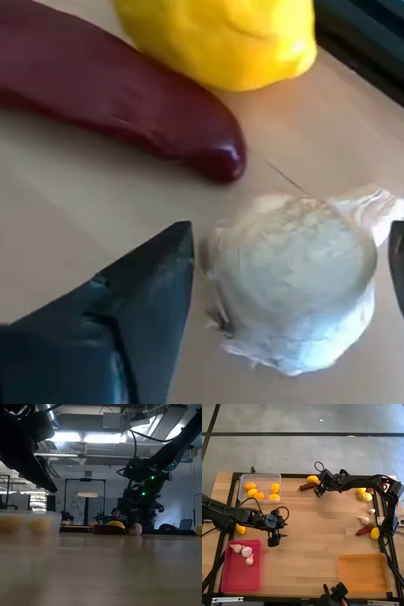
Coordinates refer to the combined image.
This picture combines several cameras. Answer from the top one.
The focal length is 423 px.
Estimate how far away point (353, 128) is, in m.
0.14
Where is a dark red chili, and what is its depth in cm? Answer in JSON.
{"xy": [32, 61], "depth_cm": 11.1}
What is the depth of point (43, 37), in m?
0.11
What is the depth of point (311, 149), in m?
0.14
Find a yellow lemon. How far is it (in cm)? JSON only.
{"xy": [211, 3], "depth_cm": 10.5}
